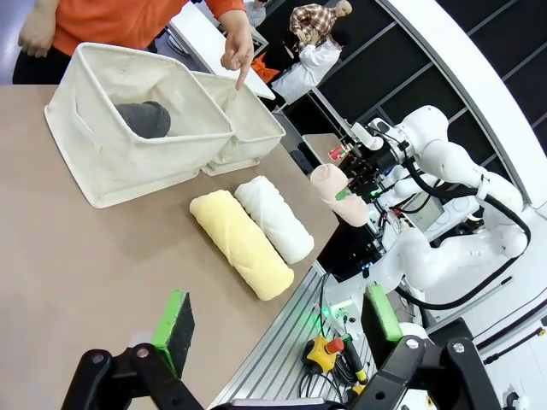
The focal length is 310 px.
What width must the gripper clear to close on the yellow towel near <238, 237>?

Somewhere near 0.078 meters.

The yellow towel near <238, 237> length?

Looks like 0.214 meters.

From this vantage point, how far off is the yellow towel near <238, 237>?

Its depth is about 0.528 meters.

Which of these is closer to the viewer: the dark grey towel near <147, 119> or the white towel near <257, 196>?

The dark grey towel, it seems.

